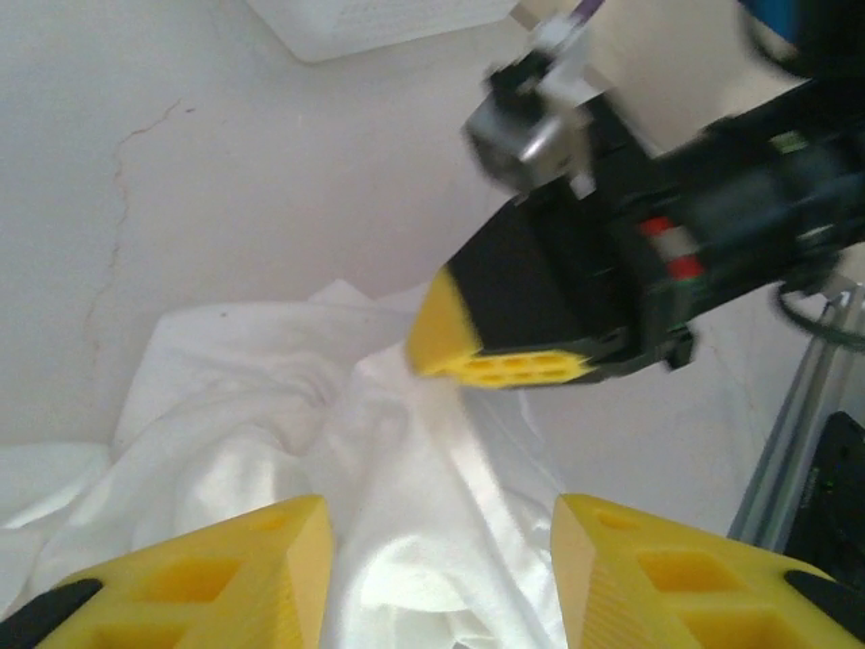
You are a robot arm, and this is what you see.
whats the distance gripper tips -> the cloth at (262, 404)
A) 98 mm
B) 57 mm
C) 33 mm
D) 168 mm
D
